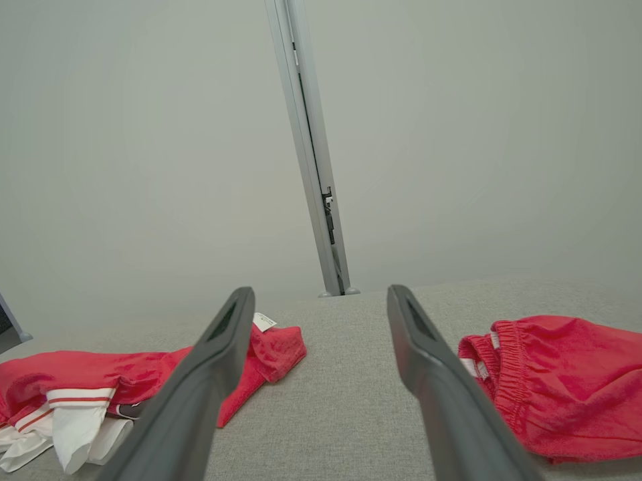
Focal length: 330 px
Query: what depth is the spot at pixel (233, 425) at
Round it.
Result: 0.29m.
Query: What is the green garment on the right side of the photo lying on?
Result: The garment on the right is red, not green, and it is lying on a grey surface.
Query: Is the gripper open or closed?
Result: The gripper is open.
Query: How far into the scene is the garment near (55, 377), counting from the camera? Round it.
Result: 0.31m.
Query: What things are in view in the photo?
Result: Red and white garments, a grey surface, a metal post, a pale wall and gripper fingers.
